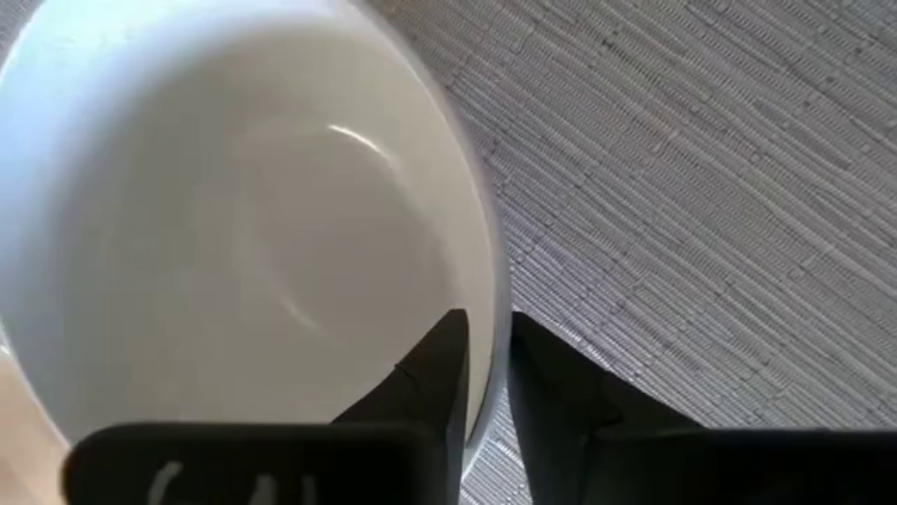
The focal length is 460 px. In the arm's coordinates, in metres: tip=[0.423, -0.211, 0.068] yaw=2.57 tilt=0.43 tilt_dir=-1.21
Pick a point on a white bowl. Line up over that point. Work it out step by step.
White bowl: pixel (250, 233)
Spot straight below the gripper: (528, 301)
Gap right in the image ≈ -0.094 m
Gap up in the image ≈ 0.022 m
Image right, in the arm's axes = (cos(yaw), sin(yaw)) = (cos(2.57), sin(2.57)) = (-0.841, 0.541)
Image up, in the arm's axes = (-sin(yaw), cos(yaw)) = (-0.541, -0.841)
Move = gap right · image right + gap up · image up = -0.094 · (-0.841, 0.541) + 0.022 · (-0.541, -0.841) = (0.067, -0.069) m
New position = tip + move = (0.423, -0.211) + (0.067, -0.069) = (0.490, -0.280) m
Length of the move = √(0.067² + (-0.069)²) = 0.096 m
Already lined up (within 0.02 m)? 0.096 ≥ 0.02, so no
